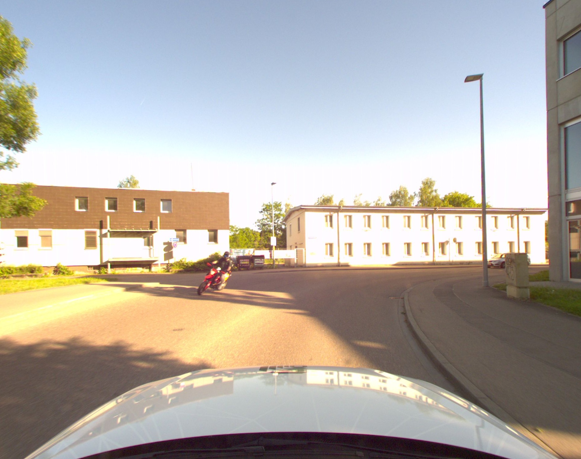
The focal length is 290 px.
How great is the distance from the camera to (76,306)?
812 cm

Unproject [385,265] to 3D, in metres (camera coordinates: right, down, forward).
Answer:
(10.47, 3.98, 32.78)

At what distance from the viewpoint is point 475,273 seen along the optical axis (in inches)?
965

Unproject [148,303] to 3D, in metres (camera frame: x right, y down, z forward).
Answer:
(-4.50, 2.29, 8.92)

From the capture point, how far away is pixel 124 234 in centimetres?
2547

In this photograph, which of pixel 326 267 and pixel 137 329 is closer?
pixel 137 329

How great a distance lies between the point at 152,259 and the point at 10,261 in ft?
36.2

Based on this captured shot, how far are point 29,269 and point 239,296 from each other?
920 inches

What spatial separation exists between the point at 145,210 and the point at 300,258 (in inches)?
667

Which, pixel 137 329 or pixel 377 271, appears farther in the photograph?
pixel 377 271

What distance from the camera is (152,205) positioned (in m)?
26.8

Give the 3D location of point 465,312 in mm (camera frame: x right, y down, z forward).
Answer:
(4369, 2056, 7367)

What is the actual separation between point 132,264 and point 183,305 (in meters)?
20.7

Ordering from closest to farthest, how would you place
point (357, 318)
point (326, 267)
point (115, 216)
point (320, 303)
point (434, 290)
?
1. point (357, 318)
2. point (320, 303)
3. point (434, 290)
4. point (115, 216)
5. point (326, 267)

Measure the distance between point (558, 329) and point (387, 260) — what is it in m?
28.0

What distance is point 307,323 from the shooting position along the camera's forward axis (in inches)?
259

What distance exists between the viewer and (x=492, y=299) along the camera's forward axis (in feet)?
29.9

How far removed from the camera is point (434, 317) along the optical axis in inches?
272

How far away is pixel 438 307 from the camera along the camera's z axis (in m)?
8.17

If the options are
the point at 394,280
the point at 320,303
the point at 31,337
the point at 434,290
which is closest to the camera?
the point at 31,337

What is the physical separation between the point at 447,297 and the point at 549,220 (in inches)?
261

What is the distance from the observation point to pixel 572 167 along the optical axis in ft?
41.0

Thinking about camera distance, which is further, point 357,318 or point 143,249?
point 143,249
